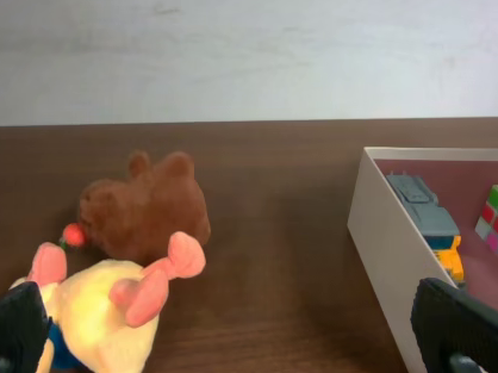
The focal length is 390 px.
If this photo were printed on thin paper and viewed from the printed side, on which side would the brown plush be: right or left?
left
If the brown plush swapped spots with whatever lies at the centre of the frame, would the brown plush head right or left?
right
